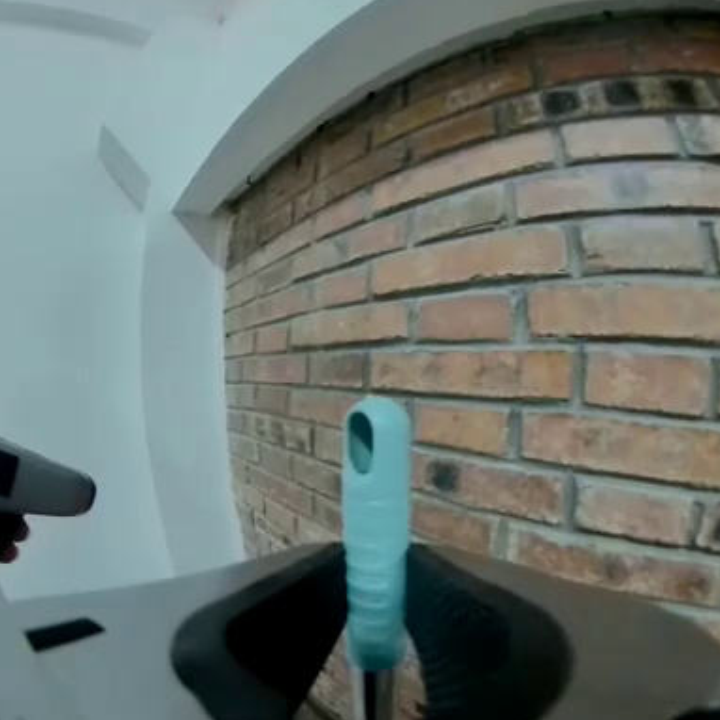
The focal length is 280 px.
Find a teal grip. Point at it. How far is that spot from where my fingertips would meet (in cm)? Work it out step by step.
Where the fingertips would meet: at (360, 533), depth ≈ 10.7 cm
Teal grip: at (374, 426), depth ≈ 9.7 cm
Forward = object depth - fingertip depth = 9.7 - 10.7 = -1.0 cm
Right of the fingertips ≈ 0.6 cm
Down from the fingertips ≈ -4.4 cm
Distance = √(forward² + right² + down²) = √((-1.0)² + 0.6² + (-4.4)²) = 4.6 cm
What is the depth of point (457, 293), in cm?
28.4
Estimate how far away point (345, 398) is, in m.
0.393
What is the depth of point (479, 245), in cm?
26.2
